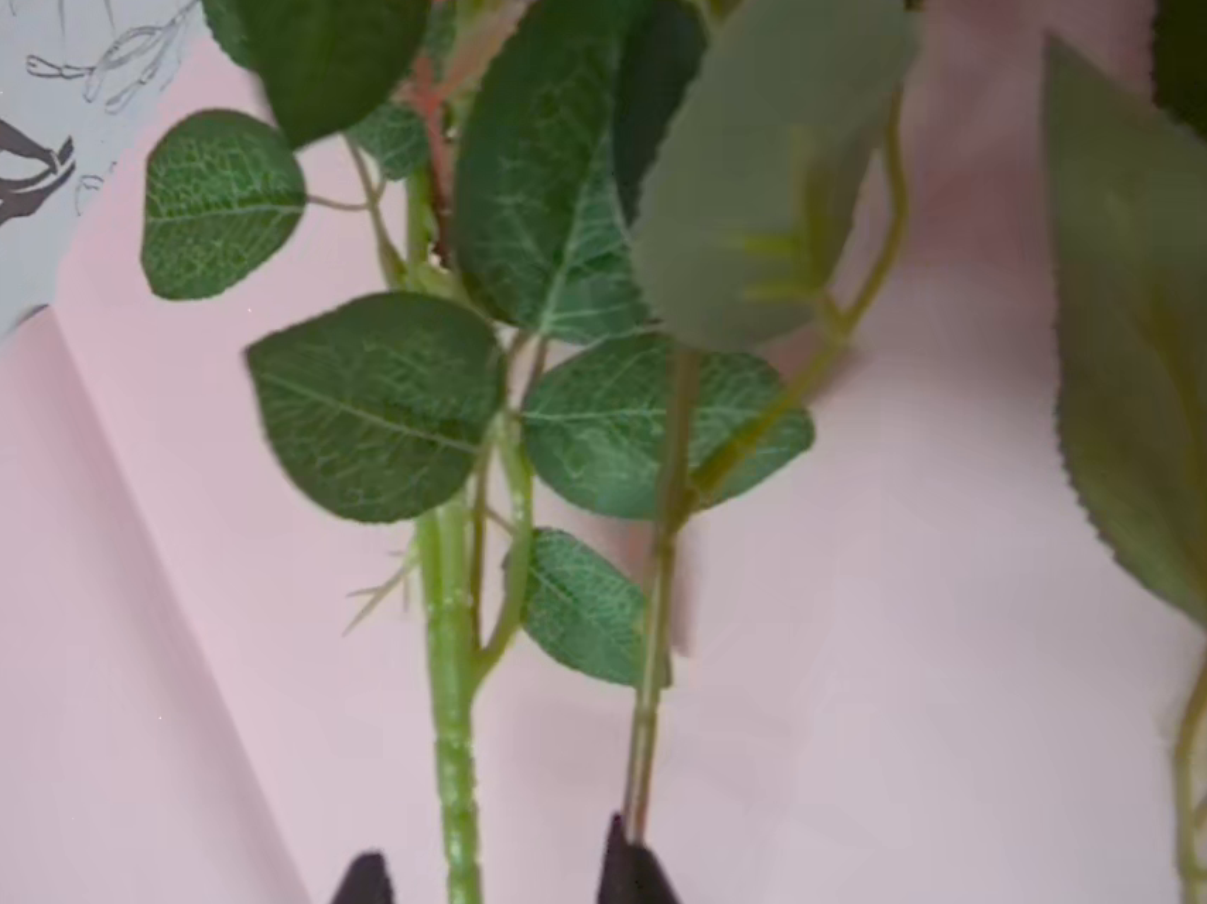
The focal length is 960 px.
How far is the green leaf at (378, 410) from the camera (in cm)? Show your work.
Physical span ≈ 3.1 cm
Edges: (274, 453), (500, 360)
Apparent span = √((500 - 274)² + (453 - 360)²) = 244 px
Depth = focal length · physical span / apparent span = 960 · 3.1 / 244 = 12.2 cm
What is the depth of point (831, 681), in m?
0.143
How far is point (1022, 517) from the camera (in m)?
0.127
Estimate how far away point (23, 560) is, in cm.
28.3
